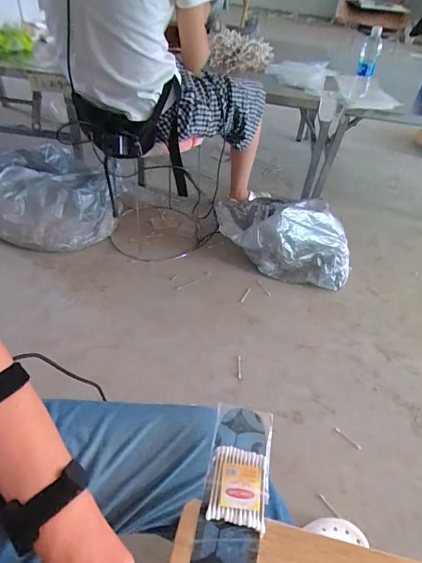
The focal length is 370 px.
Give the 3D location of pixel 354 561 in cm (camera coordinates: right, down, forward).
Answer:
(13.7, 26.6, 35.6)

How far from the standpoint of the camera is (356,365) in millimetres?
1122

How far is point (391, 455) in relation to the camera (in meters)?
0.940

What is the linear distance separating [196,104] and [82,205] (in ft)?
1.661

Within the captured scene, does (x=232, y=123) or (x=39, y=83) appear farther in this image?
(x=39, y=83)

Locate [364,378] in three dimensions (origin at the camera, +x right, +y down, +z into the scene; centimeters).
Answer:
(45.0, 28.4, 109.3)

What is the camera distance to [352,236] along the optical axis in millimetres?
1521

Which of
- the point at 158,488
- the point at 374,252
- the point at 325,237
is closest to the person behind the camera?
the point at 158,488

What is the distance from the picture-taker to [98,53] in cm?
83.6

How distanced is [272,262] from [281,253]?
6.1 centimetres

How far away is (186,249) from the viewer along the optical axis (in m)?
1.402

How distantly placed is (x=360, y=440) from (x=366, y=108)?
1.084m

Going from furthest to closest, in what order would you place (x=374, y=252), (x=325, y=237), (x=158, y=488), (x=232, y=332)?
(x=374, y=252)
(x=325, y=237)
(x=232, y=332)
(x=158, y=488)

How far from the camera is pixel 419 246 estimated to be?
61.63 inches

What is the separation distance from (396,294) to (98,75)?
118.7cm

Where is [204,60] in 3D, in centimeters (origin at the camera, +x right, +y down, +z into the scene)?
(-2.0, -63.7, 108.0)

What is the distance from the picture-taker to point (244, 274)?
1.368 m

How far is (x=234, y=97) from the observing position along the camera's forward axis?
1.129 metres

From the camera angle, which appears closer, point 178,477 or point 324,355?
point 178,477

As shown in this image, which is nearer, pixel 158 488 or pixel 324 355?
pixel 158 488

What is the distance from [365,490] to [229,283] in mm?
717

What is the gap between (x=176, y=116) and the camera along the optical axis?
981 mm

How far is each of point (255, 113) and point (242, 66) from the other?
0.386 meters
